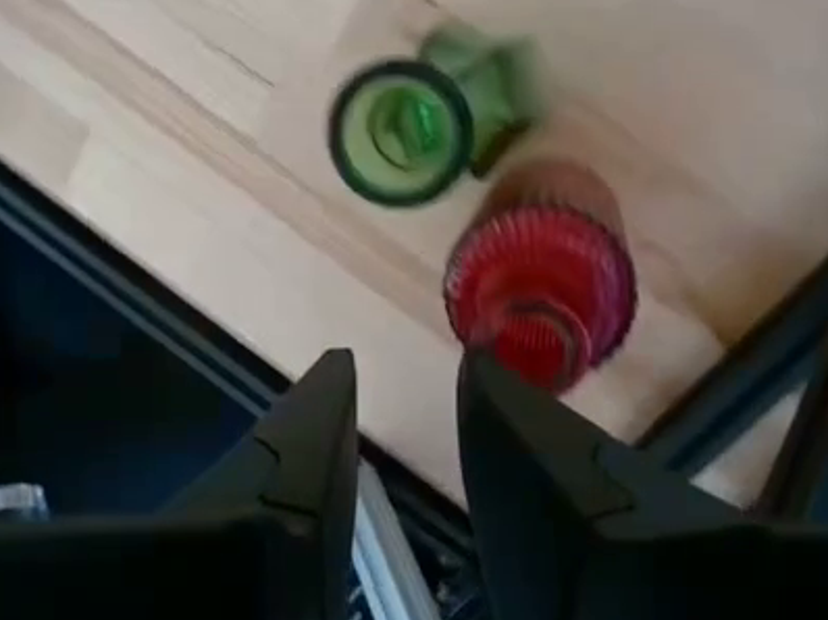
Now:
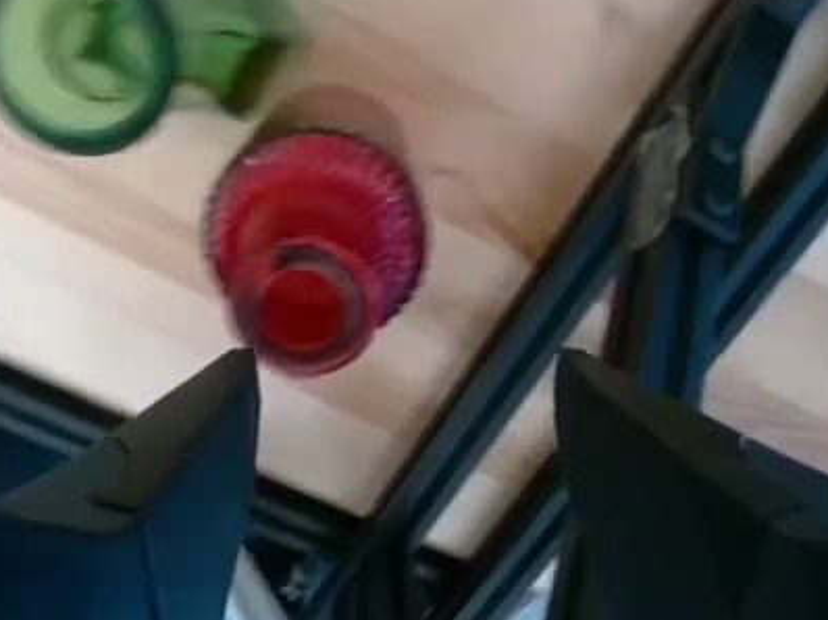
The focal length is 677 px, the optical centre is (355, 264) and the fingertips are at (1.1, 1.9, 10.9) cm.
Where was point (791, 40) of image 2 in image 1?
out of view
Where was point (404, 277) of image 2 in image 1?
[609, 339]
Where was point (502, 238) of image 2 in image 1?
[700, 319]
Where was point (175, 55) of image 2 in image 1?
[468, 144]
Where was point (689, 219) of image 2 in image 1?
out of view
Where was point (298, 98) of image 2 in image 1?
[532, 168]
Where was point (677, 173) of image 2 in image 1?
out of view
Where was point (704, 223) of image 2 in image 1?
out of view
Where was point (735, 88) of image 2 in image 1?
out of view
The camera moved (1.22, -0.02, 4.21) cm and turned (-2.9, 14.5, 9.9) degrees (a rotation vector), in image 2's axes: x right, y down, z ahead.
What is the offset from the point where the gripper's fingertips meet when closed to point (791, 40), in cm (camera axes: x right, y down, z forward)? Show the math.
Match in image 1: out of view, so can't triangulate
Depth ≈ 20.9 cm
Right of the camera ≈ 13.7 cm
Down from the camera ≈ -7.0 cm
Offset = (right, down, depth) − fingertips = (13.7, -7.0, 20.9) − (1.1, 1.9, 10.9) = (12.6, -8.9, 10.0) cm
If I closed now, would that point be between the fingertips? no
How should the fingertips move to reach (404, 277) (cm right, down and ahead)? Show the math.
Match in image 1: (609, 339)
Lens distortion: small
With the camera's turn undone = (609, 339) rotated by (2.9, -14.5, -9.9) degrees = (433, 273)
Parallax in x = 433 − 404 = 29 px
Pixels from centre = 433 − 355 = 78 px
Depth = (focal length × move right − pixels from centre × move ahead) / parallax = (677 × 1.22 − 78 × 4.21) / 29 = (825.94 − 328.38) / 29 = 497.56 / 29 = 17.2 cm
Right of the camera = (x − centre x) × depth / focal length = (404 − 355) × 17.2 / 677 = 1.2 cm
Down from the camera = (y − centre y) × depth / focal length = (277 − 264) × 17.2 / 677 = 0.3 cm
Offset = (right, down, depth) − fingertips = (1.2, 0.3, 17.2) − (1.1, 1.9, 10.9) = (0.1, -1.6, 6.3) cm
If I closed now, would that point be between the fingertips? no
